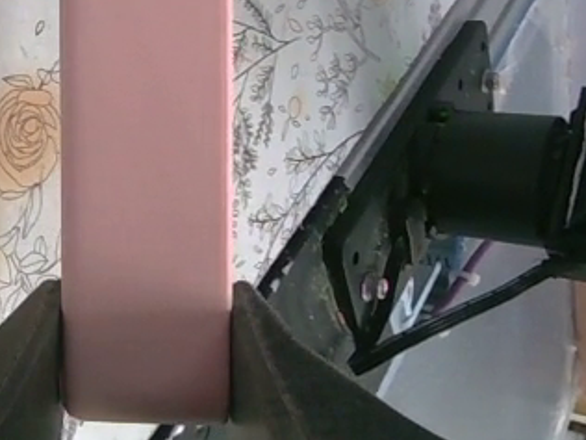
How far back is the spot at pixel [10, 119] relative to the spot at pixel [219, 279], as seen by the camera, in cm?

6.3 centimetres

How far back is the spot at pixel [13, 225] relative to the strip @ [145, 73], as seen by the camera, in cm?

7.4 centimetres

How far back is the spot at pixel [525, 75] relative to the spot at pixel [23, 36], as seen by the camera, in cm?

38.5 centimetres

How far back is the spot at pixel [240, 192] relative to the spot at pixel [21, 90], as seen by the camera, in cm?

9.7 centimetres

